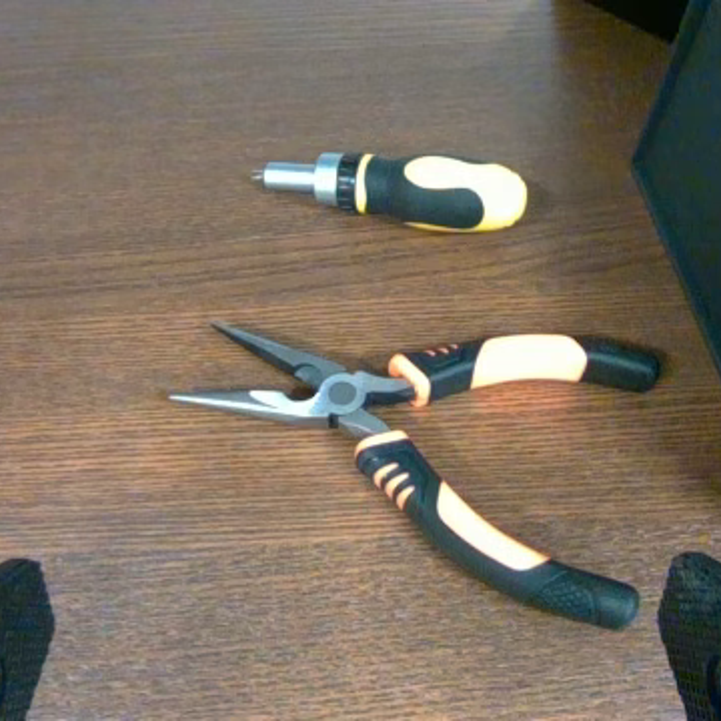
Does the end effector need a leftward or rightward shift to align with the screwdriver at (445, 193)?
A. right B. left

A

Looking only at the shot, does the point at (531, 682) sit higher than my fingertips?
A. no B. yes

A

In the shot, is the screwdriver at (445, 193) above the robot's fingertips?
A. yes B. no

A

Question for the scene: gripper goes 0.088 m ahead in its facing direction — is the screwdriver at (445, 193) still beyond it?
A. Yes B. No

A

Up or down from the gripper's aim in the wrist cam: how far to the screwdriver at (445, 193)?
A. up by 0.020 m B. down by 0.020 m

A

